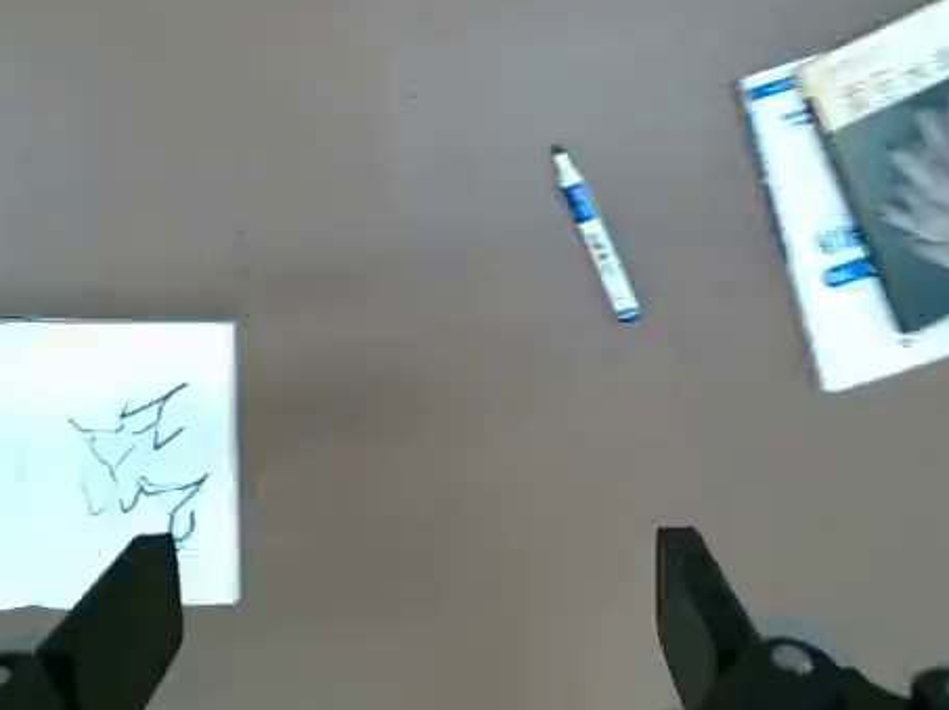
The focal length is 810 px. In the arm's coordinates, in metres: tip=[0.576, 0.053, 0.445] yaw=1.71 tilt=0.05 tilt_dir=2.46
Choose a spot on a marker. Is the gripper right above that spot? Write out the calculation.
Marker: pixel (572, 183)
Going straight down, the gripper lands at: (440, 276)
Gap right in the picture ~ 0.094 m
Gap up in the picture ~ 0.067 m
Picture right, in the arm's axes = (cos(yaw), sin(yaw)) = (cos(1.71), sin(1.71)) = (-0.139, 0.990)
Picture up, in the arm's axes = (-sin(yaw), cos(yaw)) = (-0.990, -0.139)
Move = gap right * picture right + gap up * picture up = 0.094 * (-0.139, 0.990) + 0.067 * (-0.990, -0.139) = (-0.079, 0.084) m
New position = tip + move = (0.576, 0.053) + (-0.079, 0.084) = (0.497, 0.137) m
Distance to move = sqrt((-0.079)**2 + 0.084**2) = 0.115 m
Lined up (within 0.02 m)? 0.115 >= 0.02, so no
